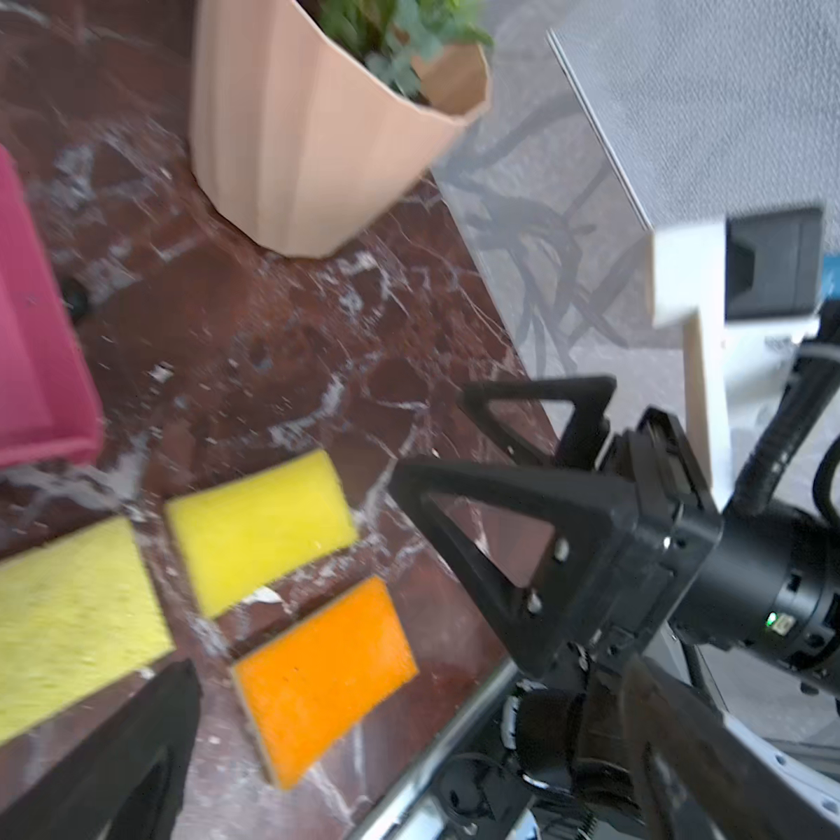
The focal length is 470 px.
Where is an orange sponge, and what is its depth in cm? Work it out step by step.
Location: (318, 677)
Edges: (255, 730), (404, 635)
Apparent span = √((404 - 255)² + (730 - 635)²) = 177 px
True span ≈ 11.3 cm
Depth = focal length × true span / apparent span = 470 × 11.3 / 177 = 30.0 cm
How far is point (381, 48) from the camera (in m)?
0.36
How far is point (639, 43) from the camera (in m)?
0.48
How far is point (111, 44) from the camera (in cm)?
39.0
